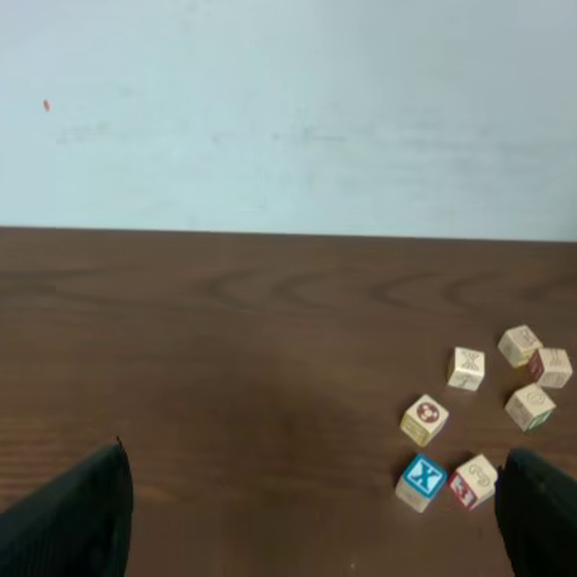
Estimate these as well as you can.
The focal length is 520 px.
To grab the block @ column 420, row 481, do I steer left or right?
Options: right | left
right
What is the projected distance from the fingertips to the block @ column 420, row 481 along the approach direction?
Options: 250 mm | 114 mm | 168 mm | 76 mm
250 mm
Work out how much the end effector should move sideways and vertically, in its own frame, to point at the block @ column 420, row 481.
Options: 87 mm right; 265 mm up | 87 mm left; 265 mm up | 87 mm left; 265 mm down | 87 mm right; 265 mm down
87 mm right; 265 mm down
